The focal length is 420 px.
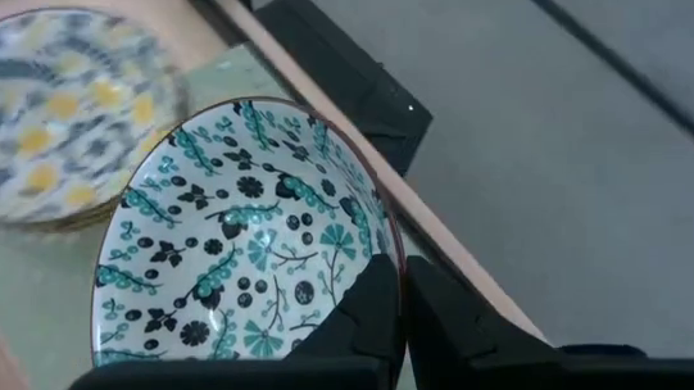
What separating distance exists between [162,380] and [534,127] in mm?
1355

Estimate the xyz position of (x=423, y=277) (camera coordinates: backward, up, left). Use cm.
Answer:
(-8.9, -1.8, -1.7)

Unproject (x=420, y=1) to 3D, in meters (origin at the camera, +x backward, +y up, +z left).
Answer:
(-1.377, 0.638, -0.242)

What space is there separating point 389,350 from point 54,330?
24.8cm

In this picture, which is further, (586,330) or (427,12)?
(427,12)

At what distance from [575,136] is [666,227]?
0.363 meters

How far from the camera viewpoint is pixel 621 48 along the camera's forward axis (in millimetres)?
1342

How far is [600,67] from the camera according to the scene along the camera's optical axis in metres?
1.332

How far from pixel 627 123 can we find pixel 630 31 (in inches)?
13.66

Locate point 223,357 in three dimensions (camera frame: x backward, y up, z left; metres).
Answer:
(-0.158, -0.061, 0.047)

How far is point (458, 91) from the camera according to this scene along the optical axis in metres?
1.261

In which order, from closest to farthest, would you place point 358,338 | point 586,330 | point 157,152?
1. point 358,338
2. point 157,152
3. point 586,330

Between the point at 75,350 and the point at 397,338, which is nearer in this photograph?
the point at 397,338

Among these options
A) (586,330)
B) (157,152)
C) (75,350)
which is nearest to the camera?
(157,152)

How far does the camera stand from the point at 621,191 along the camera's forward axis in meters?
1.193

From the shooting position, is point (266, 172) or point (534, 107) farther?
point (534, 107)

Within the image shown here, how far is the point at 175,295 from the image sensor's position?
0.159 meters

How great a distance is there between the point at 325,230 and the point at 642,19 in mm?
1702

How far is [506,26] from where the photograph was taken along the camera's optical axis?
1.361m

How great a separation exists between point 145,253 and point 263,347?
0.056 metres

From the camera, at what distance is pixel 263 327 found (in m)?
0.162

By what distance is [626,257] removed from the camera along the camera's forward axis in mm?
1123

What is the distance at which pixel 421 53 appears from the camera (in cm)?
130.2
